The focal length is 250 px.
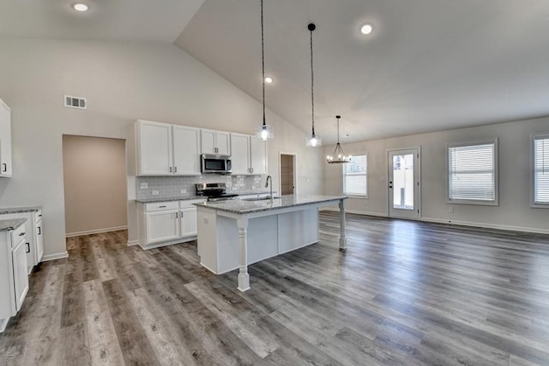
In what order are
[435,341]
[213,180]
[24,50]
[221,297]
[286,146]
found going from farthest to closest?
[286,146] → [213,180] → [24,50] → [221,297] → [435,341]

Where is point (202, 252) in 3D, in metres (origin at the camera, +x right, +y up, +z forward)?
(-1.03, -0.99, 3.56)

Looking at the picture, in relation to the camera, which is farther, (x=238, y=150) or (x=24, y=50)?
(x=238, y=150)

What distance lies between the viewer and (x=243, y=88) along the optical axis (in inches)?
247

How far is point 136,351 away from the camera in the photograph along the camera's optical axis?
1828mm

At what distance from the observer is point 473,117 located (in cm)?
538

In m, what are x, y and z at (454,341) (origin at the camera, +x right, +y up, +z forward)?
(1.36, -1.20, 1.89)

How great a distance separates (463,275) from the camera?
3.06m

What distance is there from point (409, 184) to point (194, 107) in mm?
5912

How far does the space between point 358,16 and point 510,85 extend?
290 cm

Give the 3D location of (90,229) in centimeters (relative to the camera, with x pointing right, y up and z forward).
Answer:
(-426, -107, 580)

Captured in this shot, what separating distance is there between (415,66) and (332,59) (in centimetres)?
136

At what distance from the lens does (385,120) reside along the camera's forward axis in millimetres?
6147

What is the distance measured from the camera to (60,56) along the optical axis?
4.07 meters

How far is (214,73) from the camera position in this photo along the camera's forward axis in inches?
231

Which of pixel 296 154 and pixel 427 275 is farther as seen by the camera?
pixel 296 154

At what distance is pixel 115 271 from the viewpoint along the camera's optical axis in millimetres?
3452

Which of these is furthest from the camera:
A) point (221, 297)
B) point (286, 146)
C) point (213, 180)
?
point (286, 146)

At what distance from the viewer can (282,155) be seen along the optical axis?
7752 millimetres

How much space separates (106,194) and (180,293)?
15.0 ft

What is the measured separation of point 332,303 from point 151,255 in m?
3.11

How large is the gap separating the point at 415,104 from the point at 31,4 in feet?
20.4

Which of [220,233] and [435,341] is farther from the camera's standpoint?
[220,233]
